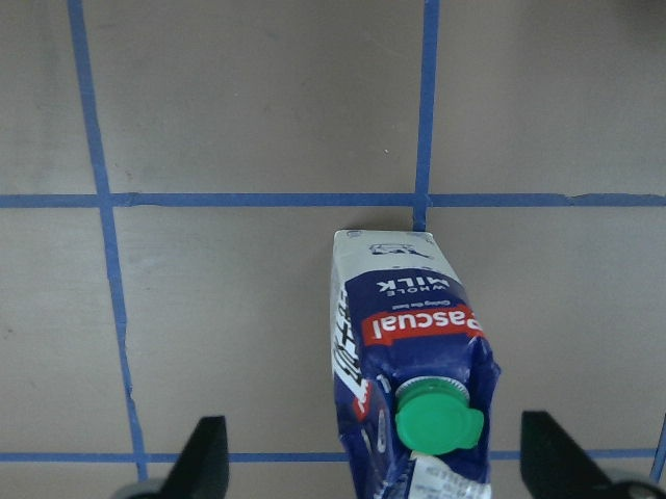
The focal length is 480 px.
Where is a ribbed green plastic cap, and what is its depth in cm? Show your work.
Position in the image: (435, 420)
Edge pixels: (396, 416), (483, 416)
Apparent span = 483 - 396 = 87 px
True span: about 3.5 cm
Distance = focal length * true span / apparent span = 480 * 3.5 / 87 = 19.3 cm
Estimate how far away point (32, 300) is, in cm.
39.0
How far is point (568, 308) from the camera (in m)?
0.397
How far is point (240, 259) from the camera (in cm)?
38.1
